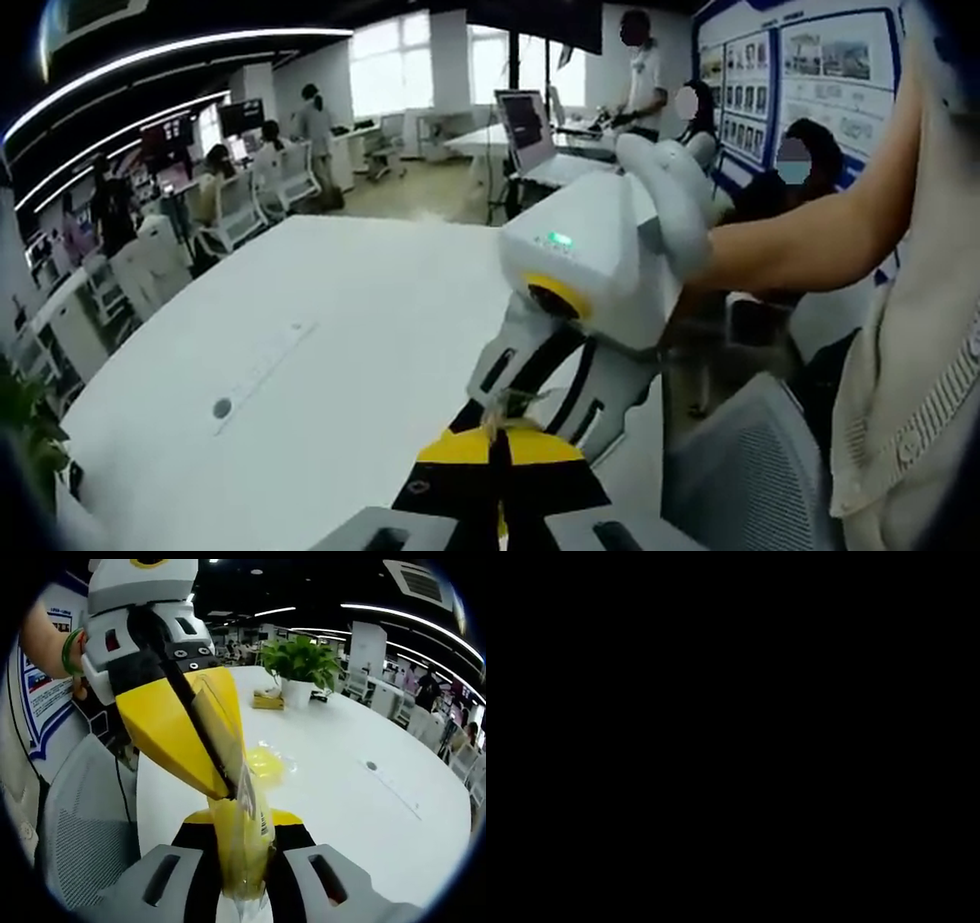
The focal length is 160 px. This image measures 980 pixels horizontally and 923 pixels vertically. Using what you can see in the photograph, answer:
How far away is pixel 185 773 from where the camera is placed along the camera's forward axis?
0.170 ft

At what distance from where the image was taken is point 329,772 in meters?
0.359

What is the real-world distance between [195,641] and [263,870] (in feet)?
0.392

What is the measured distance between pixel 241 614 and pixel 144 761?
6201 millimetres

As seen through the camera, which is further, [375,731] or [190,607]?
[375,731]

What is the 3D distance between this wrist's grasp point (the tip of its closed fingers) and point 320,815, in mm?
213

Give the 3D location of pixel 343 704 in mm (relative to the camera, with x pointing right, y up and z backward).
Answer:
(567, 193, -782)

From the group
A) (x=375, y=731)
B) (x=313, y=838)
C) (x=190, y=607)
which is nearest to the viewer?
(x=190, y=607)

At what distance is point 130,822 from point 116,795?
61 millimetres

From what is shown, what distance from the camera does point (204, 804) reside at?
29.0 cm

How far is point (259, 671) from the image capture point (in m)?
1.473

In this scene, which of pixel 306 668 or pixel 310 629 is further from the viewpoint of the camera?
pixel 310 629

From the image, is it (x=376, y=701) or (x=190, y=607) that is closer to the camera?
(x=190, y=607)

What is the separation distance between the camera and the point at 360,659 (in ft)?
12.045

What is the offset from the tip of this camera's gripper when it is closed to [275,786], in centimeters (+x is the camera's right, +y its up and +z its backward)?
(5.6, -4.8, -20.4)

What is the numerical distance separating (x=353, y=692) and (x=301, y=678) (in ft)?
9.333

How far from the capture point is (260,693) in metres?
0.654

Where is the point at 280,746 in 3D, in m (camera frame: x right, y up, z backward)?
(0.105, -0.021, -0.453)

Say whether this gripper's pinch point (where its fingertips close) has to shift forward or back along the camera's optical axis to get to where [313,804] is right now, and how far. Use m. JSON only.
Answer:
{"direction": "forward", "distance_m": 0.156}

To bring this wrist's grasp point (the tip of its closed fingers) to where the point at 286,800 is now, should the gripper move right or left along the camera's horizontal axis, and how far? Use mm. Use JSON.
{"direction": "right", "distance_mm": 74}

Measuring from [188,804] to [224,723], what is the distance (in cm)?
28.7

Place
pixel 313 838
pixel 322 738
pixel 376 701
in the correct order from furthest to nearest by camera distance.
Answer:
pixel 376 701 → pixel 322 738 → pixel 313 838

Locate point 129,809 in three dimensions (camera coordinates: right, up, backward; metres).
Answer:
(-0.242, -0.150, -0.250)

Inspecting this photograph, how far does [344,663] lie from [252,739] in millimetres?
5533

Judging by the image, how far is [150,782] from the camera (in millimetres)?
324

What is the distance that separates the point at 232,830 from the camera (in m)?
0.062

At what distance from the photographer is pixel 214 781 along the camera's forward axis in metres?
0.053
